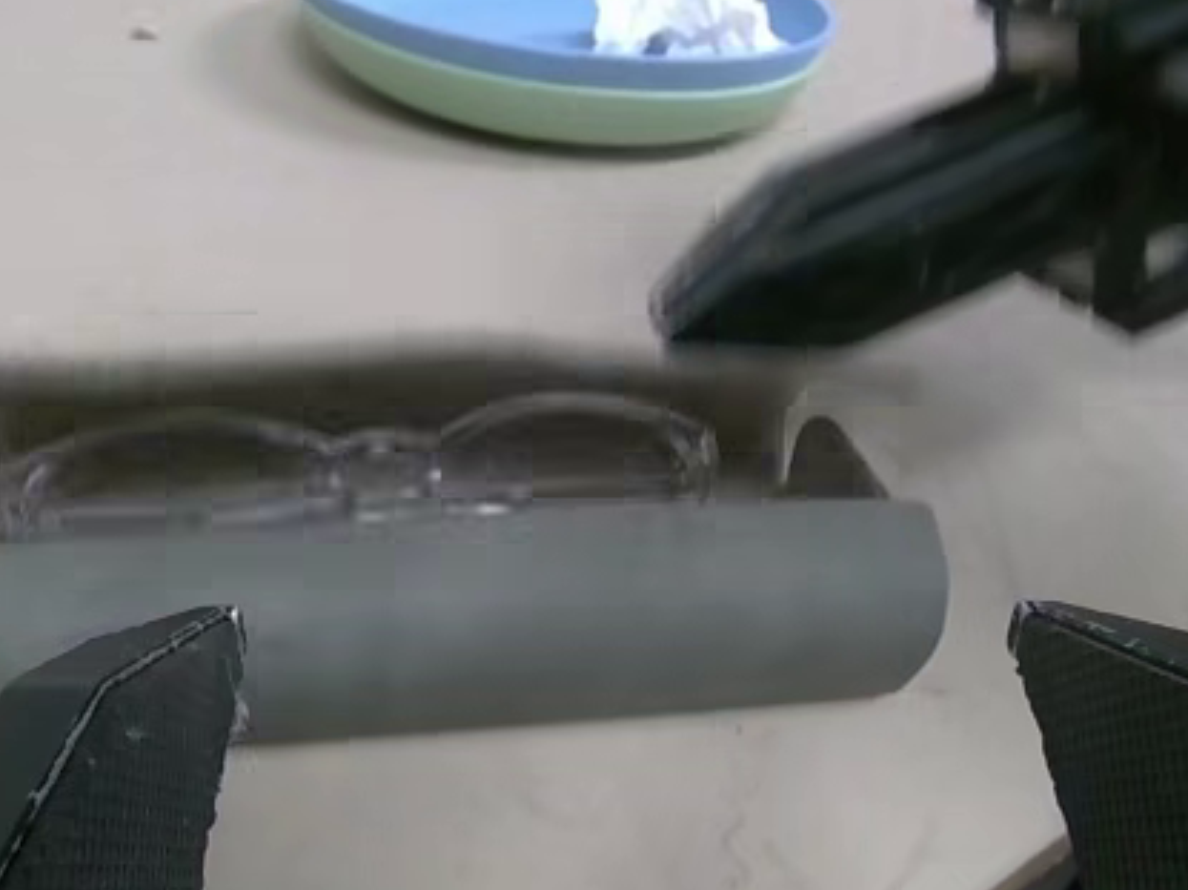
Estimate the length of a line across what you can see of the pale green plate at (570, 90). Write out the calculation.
Real size ≈ 14.2 cm
Endpoints: (338, 63), (773, 115)
Size in the image = √((773 − 338)² + (115 − 63)²) = 438 px
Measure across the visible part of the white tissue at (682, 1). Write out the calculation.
Real size ≈ 5.7 cm
Endpoints: (596, 1), (760, 1)
Size in the image = 760 − 596 = 164 px
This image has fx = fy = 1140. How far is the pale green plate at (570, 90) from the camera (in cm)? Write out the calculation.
Depth = focal length × real size / size in the image = 1140 × 14.2 / 438 = 37.0 cm
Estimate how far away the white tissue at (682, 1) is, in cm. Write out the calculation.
Depth = focal length × real size / size in the image = 1140 × 5.7 / 164 = 39.6 cm
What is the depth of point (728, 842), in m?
0.165
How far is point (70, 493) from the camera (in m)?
0.171
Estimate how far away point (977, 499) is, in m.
0.239
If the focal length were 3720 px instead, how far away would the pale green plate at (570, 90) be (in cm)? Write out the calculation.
Depth = focal length × real size / size in the image = 3720 × 14.2 / 438 = 120.6 cm
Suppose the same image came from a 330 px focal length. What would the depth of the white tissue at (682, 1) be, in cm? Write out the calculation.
Depth = focal length × real size / size in the image = 330 × 5.7 / 164 = 11.5 cm
